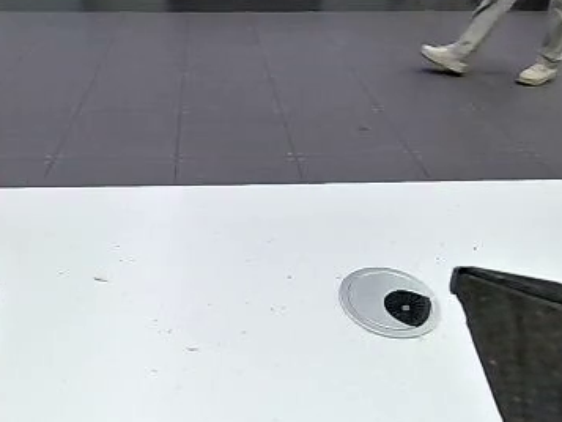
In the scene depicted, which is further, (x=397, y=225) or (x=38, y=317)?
(x=397, y=225)

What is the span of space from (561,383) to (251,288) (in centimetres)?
25.0

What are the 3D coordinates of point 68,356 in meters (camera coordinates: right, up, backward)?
(-0.117, -0.080, -0.249)

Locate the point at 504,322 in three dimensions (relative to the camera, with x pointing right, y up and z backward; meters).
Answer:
(0.037, -0.019, -0.081)

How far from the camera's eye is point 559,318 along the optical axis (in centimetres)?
6.8

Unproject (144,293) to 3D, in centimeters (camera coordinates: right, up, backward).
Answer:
(-8.8, -5.3, -29.7)

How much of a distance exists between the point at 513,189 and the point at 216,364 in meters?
0.33

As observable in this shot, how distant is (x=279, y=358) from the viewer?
0.852 feet

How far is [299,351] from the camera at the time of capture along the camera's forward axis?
26.5 cm

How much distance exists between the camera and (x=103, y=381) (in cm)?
23.7

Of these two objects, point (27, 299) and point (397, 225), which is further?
point (397, 225)

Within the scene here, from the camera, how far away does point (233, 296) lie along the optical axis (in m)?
0.30

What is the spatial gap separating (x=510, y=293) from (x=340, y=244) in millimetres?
279

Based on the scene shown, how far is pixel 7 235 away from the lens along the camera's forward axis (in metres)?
0.34

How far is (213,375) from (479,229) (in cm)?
25.2

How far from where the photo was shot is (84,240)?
34.0 centimetres

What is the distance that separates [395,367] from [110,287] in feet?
0.60

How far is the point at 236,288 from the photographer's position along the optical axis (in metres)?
0.31

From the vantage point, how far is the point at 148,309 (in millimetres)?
285

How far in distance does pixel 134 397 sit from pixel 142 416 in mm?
12

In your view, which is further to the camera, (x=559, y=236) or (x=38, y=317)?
(x=559, y=236)
